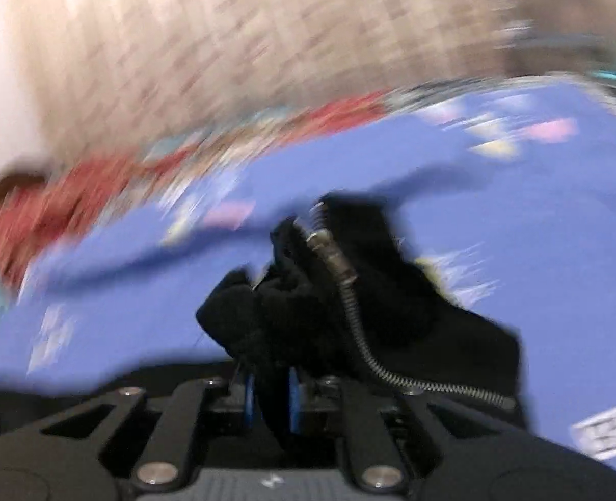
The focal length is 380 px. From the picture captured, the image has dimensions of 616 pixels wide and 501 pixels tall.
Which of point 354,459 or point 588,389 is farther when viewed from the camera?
point 588,389

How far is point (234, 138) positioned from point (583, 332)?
1.13 m

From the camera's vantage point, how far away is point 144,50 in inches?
51.58

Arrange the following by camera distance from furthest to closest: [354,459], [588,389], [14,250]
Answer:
1. [14,250]
2. [588,389]
3. [354,459]

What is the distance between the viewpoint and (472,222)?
0.51 m

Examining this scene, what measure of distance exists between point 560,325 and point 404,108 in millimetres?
704

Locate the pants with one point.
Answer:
(277, 298)

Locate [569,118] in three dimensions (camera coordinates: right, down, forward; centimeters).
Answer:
(49.8, -25.4, 56.1)

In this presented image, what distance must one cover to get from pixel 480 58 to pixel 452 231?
1107mm

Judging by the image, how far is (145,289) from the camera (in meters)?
0.66

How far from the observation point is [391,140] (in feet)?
2.27

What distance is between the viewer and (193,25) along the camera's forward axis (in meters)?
1.26

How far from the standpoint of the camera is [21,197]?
113.4 centimetres

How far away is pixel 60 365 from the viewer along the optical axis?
48.1 centimetres

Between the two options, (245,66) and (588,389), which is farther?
(245,66)

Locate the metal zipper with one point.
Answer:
(354, 314)

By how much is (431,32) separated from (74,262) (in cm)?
140.4

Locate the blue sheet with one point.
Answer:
(557, 252)

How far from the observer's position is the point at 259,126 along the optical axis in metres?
1.16

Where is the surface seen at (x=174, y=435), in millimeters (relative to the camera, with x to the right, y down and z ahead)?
(-25, 36, 64)
